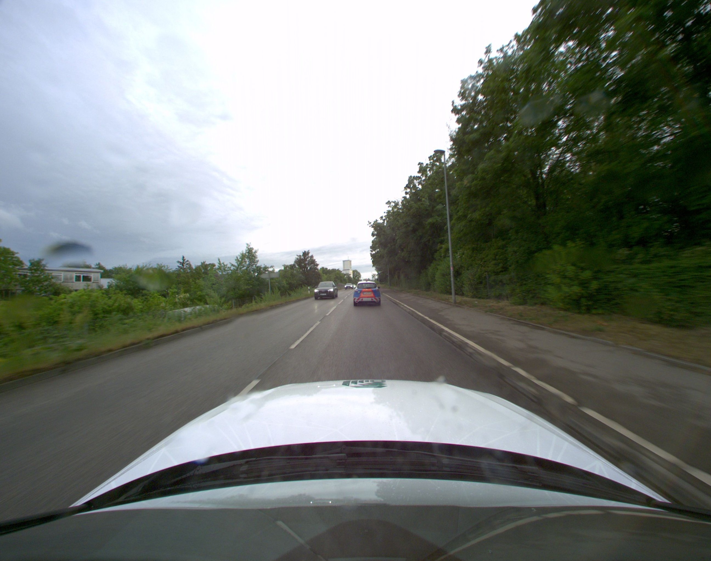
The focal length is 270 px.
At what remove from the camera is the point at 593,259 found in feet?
26.4

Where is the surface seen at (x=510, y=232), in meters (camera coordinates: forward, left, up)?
(12.20, -6.89, 2.08)

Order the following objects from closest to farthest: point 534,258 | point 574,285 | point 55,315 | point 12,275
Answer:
point 574,285 < point 534,258 < point 55,315 < point 12,275

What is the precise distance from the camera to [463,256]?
17182 millimetres

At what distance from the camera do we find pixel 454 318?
29.8ft

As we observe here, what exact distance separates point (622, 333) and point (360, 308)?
11544mm

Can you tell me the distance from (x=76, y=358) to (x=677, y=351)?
34.6 ft

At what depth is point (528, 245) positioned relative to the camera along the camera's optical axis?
10.5 metres

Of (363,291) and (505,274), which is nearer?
(505,274)

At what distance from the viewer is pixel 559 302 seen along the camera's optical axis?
309 inches

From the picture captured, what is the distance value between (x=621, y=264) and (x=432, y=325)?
4.90 metres

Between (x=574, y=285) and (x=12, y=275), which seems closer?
(x=574, y=285)

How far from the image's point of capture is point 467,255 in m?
16.7

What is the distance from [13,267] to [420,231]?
6860 centimetres

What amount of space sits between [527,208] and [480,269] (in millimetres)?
3741

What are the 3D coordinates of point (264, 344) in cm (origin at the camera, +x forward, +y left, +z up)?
(664, 240, -162)

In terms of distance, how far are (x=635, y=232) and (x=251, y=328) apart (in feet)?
37.9

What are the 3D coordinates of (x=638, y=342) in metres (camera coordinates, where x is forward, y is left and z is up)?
(4.69, -4.90, -1.10)

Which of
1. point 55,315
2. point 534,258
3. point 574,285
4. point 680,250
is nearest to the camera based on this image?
point 680,250

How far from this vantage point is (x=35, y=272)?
48.0 m

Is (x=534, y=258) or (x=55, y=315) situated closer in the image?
(x=534, y=258)

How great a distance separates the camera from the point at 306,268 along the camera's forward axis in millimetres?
42003

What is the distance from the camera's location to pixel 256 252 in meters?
31.0
